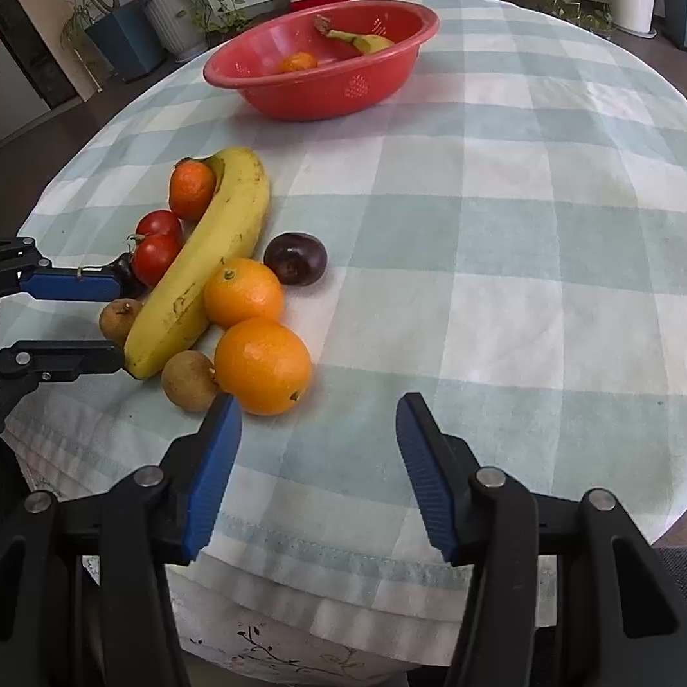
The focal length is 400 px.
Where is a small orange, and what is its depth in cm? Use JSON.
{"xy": [262, 362], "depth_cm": 14.5}
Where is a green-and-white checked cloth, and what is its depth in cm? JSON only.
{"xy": [551, 252], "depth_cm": 16.6}
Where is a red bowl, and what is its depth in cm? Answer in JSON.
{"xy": [347, 80], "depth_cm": 22.8}
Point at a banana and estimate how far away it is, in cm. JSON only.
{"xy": [169, 324], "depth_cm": 17.6}
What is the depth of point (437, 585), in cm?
10.0
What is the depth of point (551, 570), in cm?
9.3
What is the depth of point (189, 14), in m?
1.723
